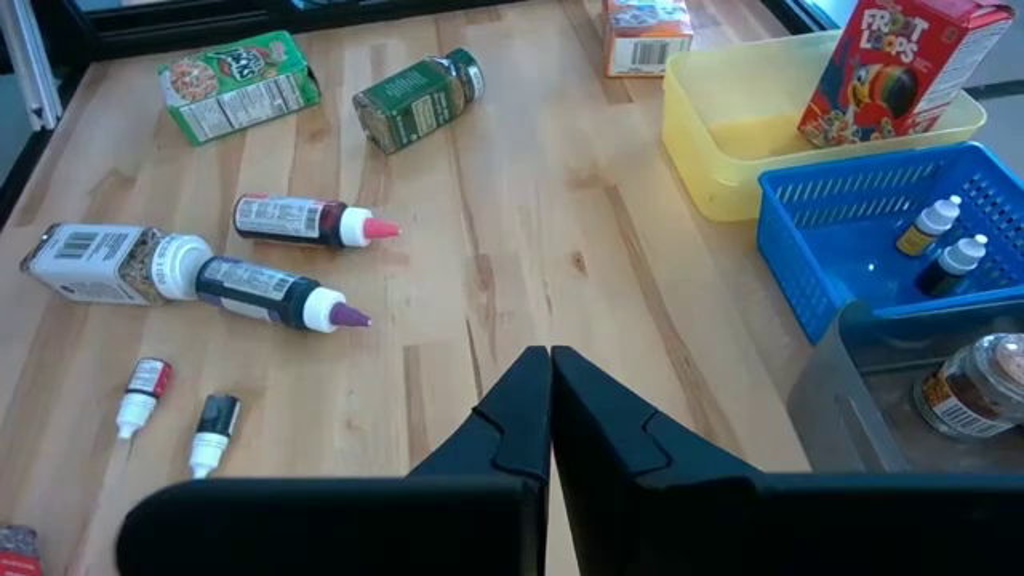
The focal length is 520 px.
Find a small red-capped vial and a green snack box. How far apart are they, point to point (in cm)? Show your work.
Small red-capped vial: at (151, 376), depth ~ 31.9 cm
Green snack box: at (244, 82), depth ~ 45.2 cm
Offset across the image ~ 23.3 cm
Depth offset = 45.2 - 31.9 = 13.3 cm
Distance = sqrt(offset across the image**2 + depth offset**2) = sqrt(23.3**2 + 13.3**2) = 26.8 cm
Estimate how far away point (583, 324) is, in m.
0.343
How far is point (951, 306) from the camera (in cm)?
27.0
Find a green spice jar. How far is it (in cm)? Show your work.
Position in the image: (421, 96)
Opposite edges: (363, 129), (479, 68)
Apparent span = sqrt((479 - 363)**2 + (129 - 68)**2) = 131 px
Real span ~ 11.3 cm
Depth = focal length * real span / apparent span = 520 * 11.3 / 131 = 44.9 cm
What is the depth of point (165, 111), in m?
0.501
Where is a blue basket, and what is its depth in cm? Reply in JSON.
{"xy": [840, 207], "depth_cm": 36.0}
